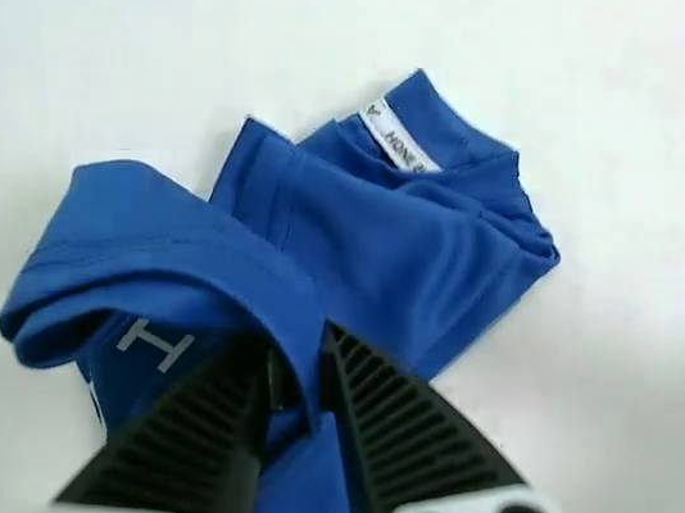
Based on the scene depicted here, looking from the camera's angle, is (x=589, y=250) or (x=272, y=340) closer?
(x=272, y=340)

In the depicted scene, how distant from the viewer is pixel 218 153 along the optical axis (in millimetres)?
211

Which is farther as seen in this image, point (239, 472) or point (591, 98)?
point (591, 98)

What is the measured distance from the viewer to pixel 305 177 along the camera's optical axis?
7.28 inches

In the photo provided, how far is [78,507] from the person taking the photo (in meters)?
0.076

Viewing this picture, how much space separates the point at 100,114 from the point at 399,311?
0.131m

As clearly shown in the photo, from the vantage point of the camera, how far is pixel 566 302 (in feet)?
0.705

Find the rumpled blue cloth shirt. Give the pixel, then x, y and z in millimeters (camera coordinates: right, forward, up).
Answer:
[414,239], at (23, 183, 5)

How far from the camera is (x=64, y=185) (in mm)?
219

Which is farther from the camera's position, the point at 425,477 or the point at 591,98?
the point at 591,98

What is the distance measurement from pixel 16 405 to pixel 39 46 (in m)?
0.139

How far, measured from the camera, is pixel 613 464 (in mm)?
223

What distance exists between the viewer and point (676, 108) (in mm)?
205

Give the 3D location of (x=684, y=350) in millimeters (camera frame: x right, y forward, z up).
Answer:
(123, 216, -34)

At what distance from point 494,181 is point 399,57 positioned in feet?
0.180

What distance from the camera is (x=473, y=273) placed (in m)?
0.190

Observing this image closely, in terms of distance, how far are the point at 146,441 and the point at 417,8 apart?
0.557 ft

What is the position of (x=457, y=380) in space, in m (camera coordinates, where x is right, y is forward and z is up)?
(0.043, 0.220, -0.046)
